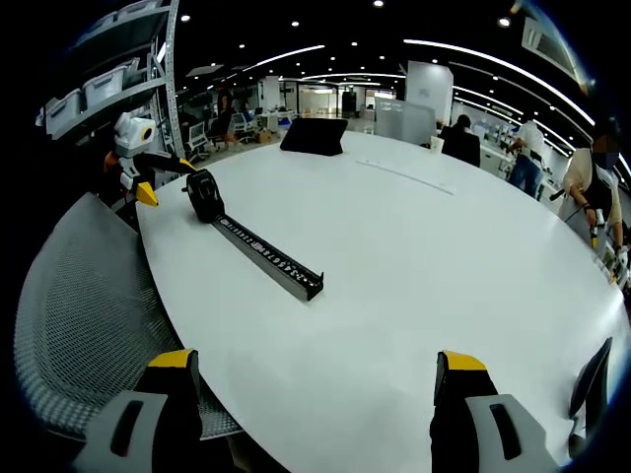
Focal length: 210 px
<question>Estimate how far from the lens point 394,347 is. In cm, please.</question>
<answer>Roughly 17 cm</answer>
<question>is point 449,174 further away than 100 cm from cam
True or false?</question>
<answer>False</answer>
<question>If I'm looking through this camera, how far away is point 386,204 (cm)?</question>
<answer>Roughly 36 cm</answer>
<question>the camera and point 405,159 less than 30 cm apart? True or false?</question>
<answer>False</answer>
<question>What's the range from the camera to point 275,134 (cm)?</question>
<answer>Roughly 392 cm</answer>
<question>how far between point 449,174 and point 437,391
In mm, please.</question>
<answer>Roughly 654 mm</answer>
